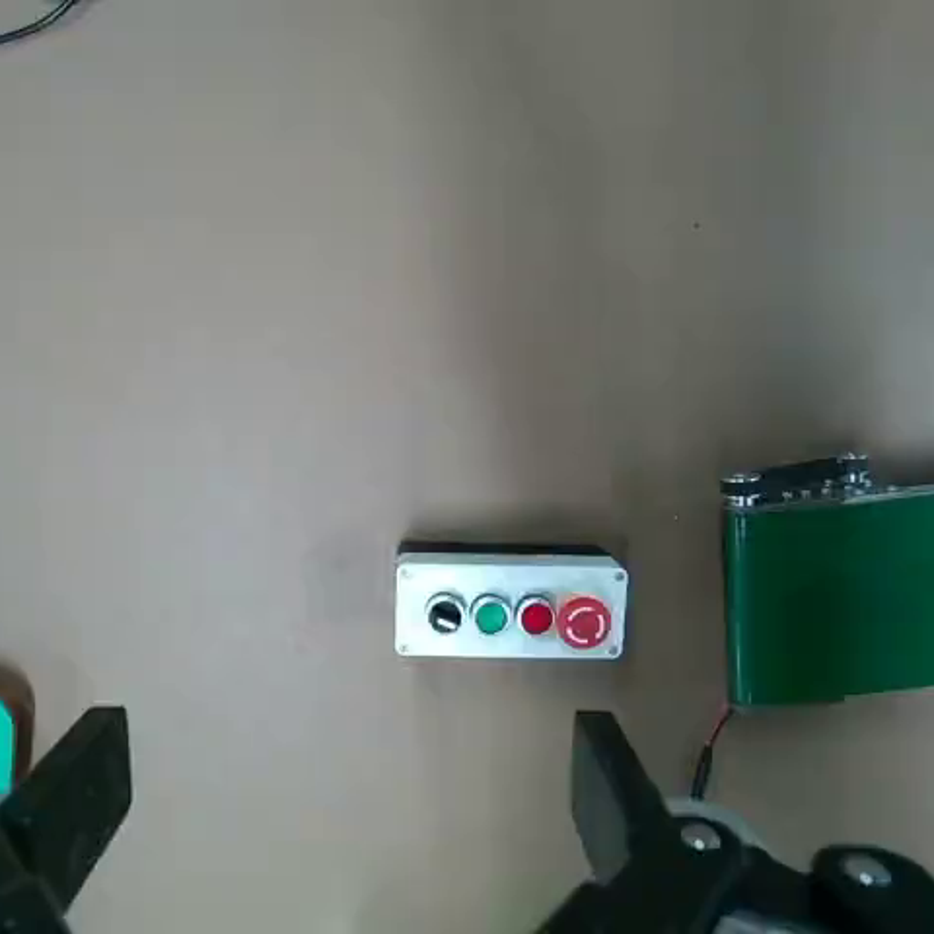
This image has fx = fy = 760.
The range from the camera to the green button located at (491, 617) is 54.8 centimetres.
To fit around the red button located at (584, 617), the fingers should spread 3.6 centimetres.
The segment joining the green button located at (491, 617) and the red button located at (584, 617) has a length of 6.6 centimetres.
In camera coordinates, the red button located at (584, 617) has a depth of 53.9 centimetres.
